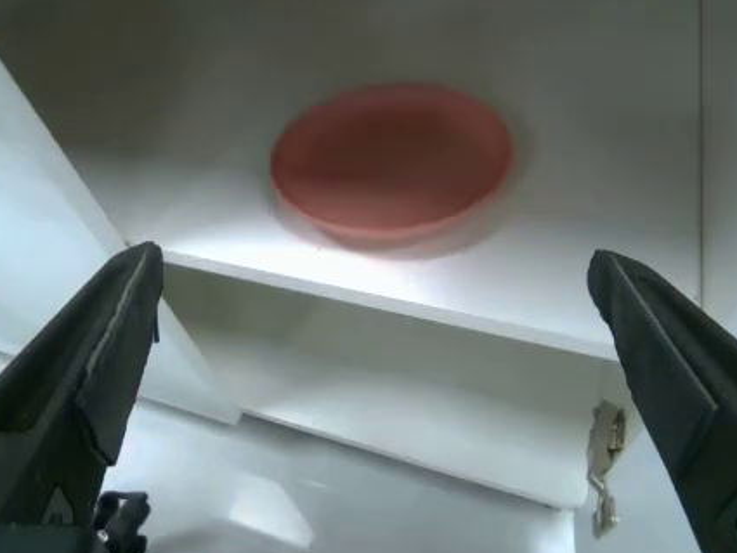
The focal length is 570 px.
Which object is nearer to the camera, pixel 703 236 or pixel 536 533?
pixel 703 236

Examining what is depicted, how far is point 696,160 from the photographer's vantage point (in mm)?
421

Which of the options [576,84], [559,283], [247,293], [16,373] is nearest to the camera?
[16,373]

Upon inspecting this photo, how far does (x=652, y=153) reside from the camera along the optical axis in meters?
0.431

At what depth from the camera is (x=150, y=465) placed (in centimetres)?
72.0

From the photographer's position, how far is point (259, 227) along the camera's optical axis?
40.5 cm

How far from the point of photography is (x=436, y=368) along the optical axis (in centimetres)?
62.6

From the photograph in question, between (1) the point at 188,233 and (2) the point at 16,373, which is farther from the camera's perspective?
(1) the point at 188,233

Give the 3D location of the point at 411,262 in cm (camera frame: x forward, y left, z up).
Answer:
(37.4, -2.7, 0.8)

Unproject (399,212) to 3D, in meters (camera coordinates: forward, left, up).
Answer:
(0.381, -0.020, 0.042)

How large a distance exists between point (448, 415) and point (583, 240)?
10.98 inches

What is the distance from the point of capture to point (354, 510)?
662 millimetres

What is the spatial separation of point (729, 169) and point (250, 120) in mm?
356

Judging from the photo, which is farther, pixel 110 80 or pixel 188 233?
pixel 110 80

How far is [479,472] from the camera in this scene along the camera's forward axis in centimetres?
55.4

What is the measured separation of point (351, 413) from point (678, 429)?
527 millimetres

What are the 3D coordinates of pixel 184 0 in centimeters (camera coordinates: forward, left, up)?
(63.1, 21.0, 31.3)

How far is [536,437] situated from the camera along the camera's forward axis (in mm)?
568

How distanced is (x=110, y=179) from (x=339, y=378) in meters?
0.318

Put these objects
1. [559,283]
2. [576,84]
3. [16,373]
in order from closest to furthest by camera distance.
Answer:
[16,373] < [559,283] < [576,84]

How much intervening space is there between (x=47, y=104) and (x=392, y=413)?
46.4 centimetres

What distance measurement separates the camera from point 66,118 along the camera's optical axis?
1.681ft

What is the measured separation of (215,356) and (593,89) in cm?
48.2
